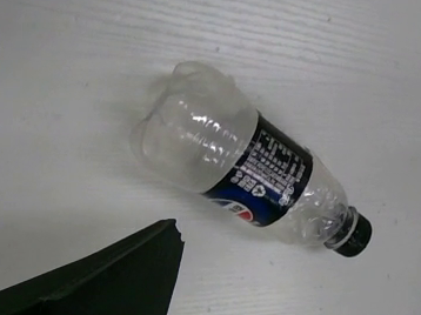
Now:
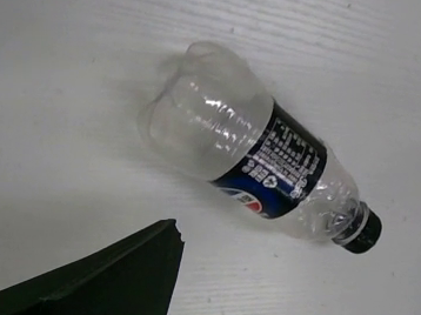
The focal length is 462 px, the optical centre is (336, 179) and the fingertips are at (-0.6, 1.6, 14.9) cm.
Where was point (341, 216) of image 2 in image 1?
[330, 221]
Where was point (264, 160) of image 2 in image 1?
[251, 170]
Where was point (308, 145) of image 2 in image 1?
[294, 154]
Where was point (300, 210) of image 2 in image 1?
[290, 217]
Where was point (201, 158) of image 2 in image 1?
[192, 171]
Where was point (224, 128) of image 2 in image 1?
[211, 142]
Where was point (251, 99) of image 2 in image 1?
[236, 113]
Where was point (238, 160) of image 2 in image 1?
[226, 171]
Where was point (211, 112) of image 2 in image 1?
[198, 127]
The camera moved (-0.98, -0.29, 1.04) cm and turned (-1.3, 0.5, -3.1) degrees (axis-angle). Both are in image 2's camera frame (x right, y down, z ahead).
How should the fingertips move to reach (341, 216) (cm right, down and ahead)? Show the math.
Match in image 1: (330, 221)
Lens distortion: small
Without the rotation = (330, 221) rotated by (1.3, -0.5, 3.1) degrees = (324, 210)
Shift in x = 324 − 341 = -17 px
Pixels from centre = 324 − 336 = -12 px
Depth = (focal length × move right − pixels from centre × move ahead) / shift = (462 × (-0.98) − (-12) × 1.04) / (-17) = (-452.76 − (-12.48)) / (-17) = -440.28 / (-17) = 25.9 cm
Right of the camera = (x − centre x) × depth / focal length = (341 − 336) × 25.9 / 462 = 0.3 cm
Down from the camera = (y − centre y) × depth / focal length = (216 − 179) × 25.9 / 462 = 2.1 cm
Offset = (right, down, depth) − fingertips = (0.3, 2.1, 25.9) − (-0.6, 1.6, 14.9) = (0.9, 0.5, 11.0) cm
Would closing now pinch that exact spot? no
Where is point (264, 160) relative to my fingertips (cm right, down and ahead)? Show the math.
Match in image 1: (251, 170)
Lens distortion: small
Without the rotation = (251, 170) rotated by (1.3, -0.5, 3.1) degrees = (248, 155)
Shift in x = 248 − 264 = -16 px
Pixels from centre = 248 − 336 = -88 px
Depth = (focal length × move right − pixels from centre × move ahead) / shift = (462 × (-0.98) − (-88) × 1.04) / (-16) = (-452.76 − (-91.52)) / (-16) = -361.24 / (-16) = 22.6 cm
Right of the camera = (x − centre x) × depth / focal length = (264 − 336) × 22.6 / 462 = -3.5 cm
Down from the camera = (y − centre y) × depth / focal length = (160 − 179) × 22.6 / 462 = -0.9 cm
Offset = (right, down, depth) − fingertips = (-3.5, -0.9, 22.6) − (-0.6, 1.6, 14.9) = (-2.9, -2.5, 7.7) cm
Would closing now pinch that exact spot? no
